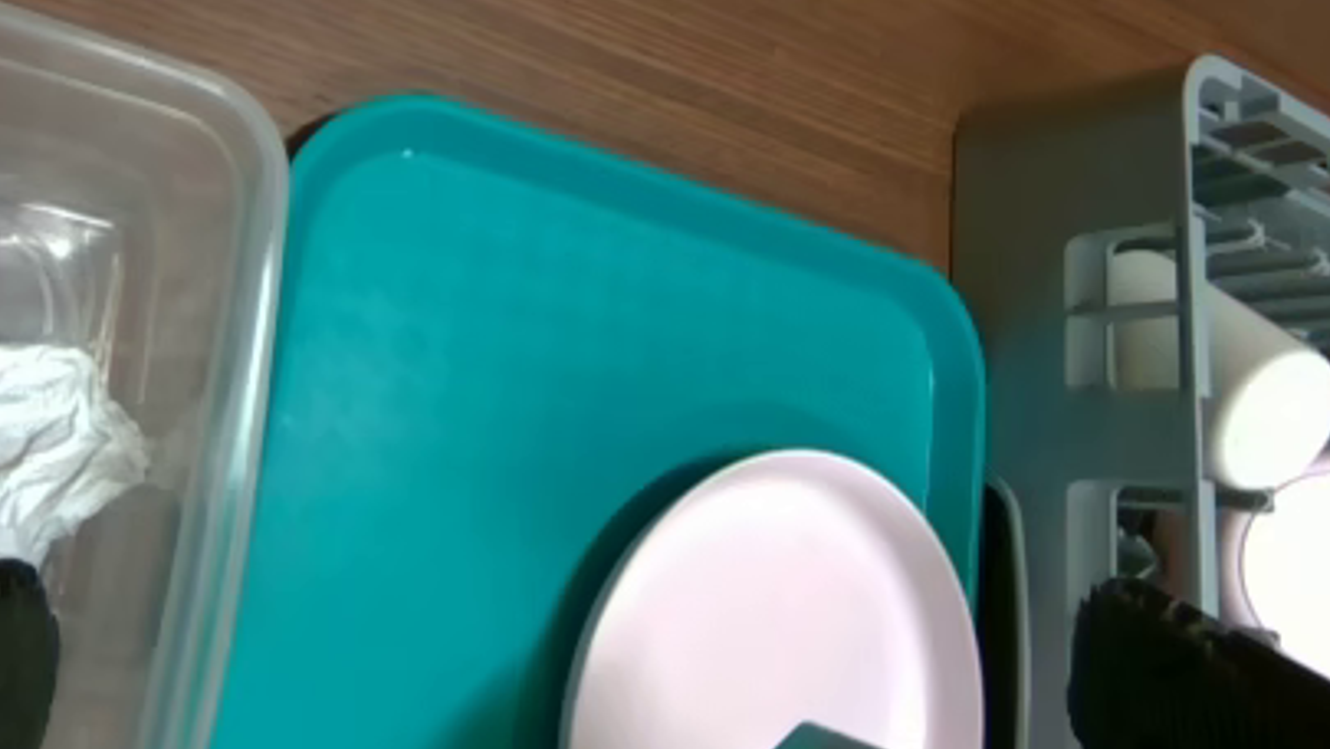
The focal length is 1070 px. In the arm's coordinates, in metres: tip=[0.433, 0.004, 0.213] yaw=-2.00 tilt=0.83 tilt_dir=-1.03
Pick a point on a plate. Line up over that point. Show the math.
Plate: at (779, 612)
Spot straight below the gripper: (217, 535)
Gap right in the picture ≈ 0.225 m
Gap up in the picture ≈ -0.040 m
Picture right, in the arm's axes = (cos(yaw), sin(yaw)) = (cos(-2.00), sin(-2.00)) = (-0.416, -0.909)
Picture up, in the arm's axes = (-sin(yaw), cos(yaw)) = (0.909, -0.416)
Move = gap right × picture right + gap up × picture up = 0.225 × (-0.416, -0.909) + (-0.040) × (0.909, -0.416) = (-0.130, -0.188) m
New position = tip + move = (0.433, 0.004) + (-0.130, -0.188) = (0.303, -0.184) m
Length of the move = √((-0.130)² + (-0.188)²) = 0.229 m
Lined up already (within 0.02 m)? 0.229 ≥ 0.02, so no
